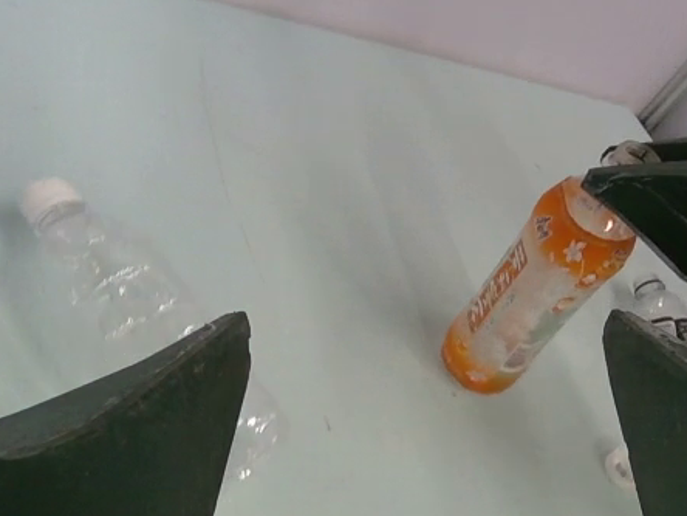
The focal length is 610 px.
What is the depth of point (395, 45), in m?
0.735
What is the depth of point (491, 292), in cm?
41.2
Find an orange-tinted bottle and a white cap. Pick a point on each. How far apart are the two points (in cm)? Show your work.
Orange-tinted bottle: pixel (574, 242), depth ≈ 34.9 cm
White cap: pixel (45, 192), depth ≈ 34.9 cm
Difference across the image ≈ 30.9 cm
Depth difference = 34.9 - 34.9 = 0.0 cm
Total distance = sqrt(difference across the image^2 + depth difference^2) = sqrt(30.9^2 + 0.0^2) = 30.9 cm
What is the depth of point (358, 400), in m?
0.411
